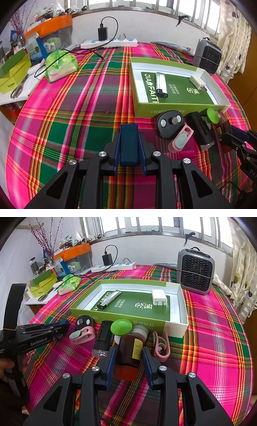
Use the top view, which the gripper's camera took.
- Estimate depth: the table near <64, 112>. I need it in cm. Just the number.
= 15.1
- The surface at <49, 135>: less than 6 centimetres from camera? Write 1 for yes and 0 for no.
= 0
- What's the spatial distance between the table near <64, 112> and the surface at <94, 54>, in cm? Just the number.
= 26.3
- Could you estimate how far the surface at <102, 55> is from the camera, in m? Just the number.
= 0.298
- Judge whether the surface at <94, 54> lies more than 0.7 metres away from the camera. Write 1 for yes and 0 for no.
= 0
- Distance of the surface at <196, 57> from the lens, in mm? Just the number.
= 248
